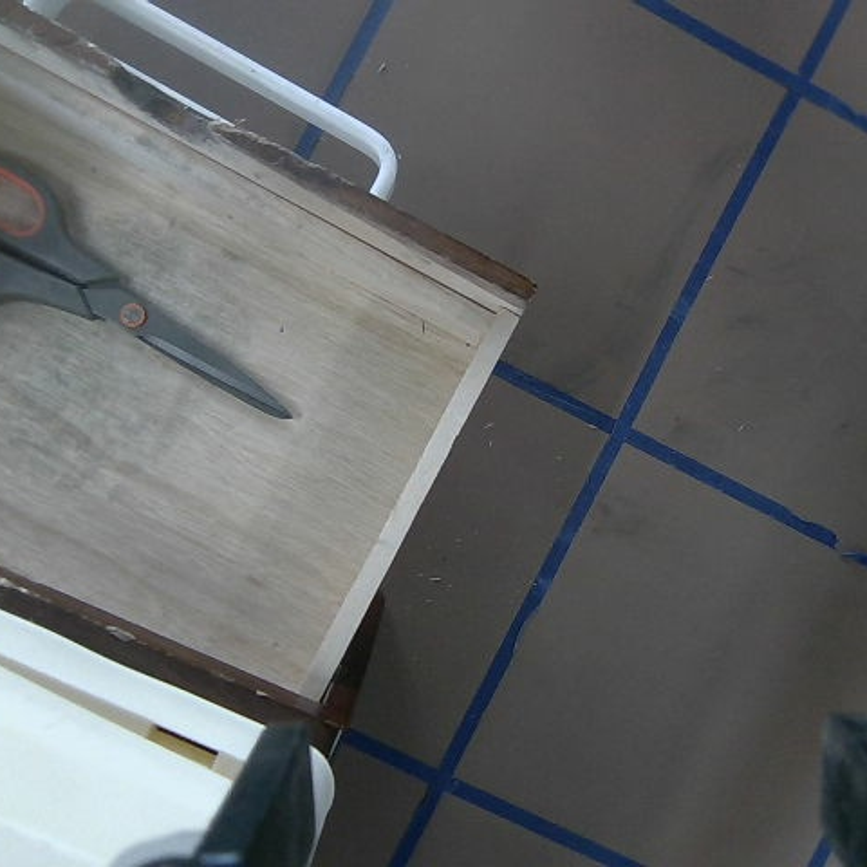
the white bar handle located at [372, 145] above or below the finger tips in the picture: above
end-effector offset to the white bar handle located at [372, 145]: 68mm left; 161mm up; 217mm forward
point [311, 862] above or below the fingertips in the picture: below
